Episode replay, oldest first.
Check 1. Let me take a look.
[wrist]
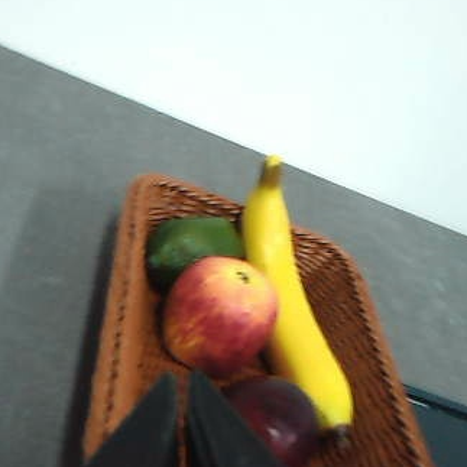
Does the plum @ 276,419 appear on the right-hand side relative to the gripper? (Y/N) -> Y
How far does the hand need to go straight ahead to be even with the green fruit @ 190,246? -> around 30.4 cm
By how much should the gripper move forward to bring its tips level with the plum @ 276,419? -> around 17.2 cm
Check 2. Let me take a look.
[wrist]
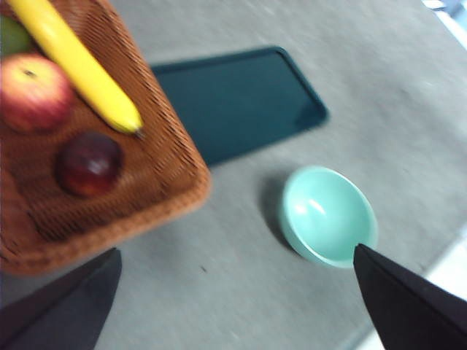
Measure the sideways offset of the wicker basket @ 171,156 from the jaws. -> left 7.5 cm
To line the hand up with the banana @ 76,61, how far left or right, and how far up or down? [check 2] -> left 17.3 cm, up 6.1 cm
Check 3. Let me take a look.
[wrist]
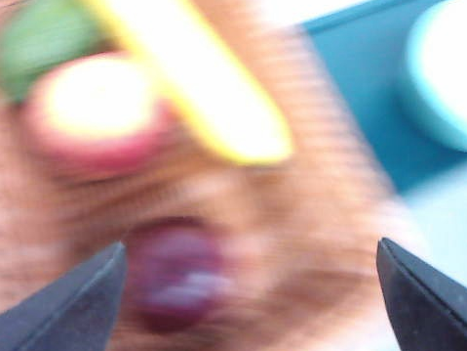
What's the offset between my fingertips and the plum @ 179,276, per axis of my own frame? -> left 3.7 cm, down 6.4 cm, forward 7.6 cm
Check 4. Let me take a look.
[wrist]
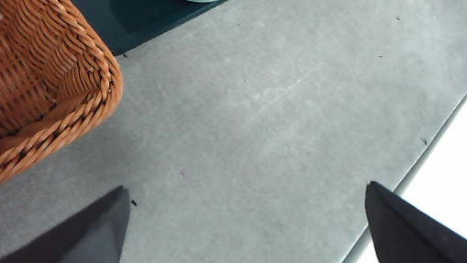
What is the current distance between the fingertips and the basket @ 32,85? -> around 24.3 cm
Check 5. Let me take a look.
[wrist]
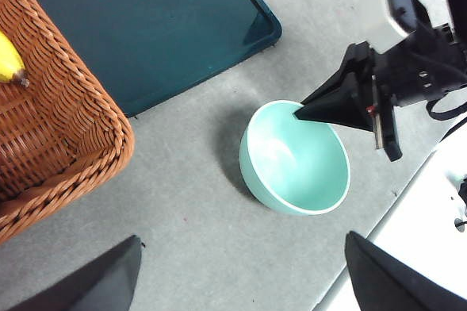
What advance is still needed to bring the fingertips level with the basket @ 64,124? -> around 18.6 cm
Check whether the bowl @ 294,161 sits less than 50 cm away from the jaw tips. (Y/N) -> Y
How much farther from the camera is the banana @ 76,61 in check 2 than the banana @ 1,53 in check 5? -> 8.3 cm
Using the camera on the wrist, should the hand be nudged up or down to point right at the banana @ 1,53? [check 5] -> up
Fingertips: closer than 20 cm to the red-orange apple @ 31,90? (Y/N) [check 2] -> N
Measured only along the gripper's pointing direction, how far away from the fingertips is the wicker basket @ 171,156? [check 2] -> around 24.2 cm
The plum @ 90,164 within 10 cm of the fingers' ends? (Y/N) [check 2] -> N
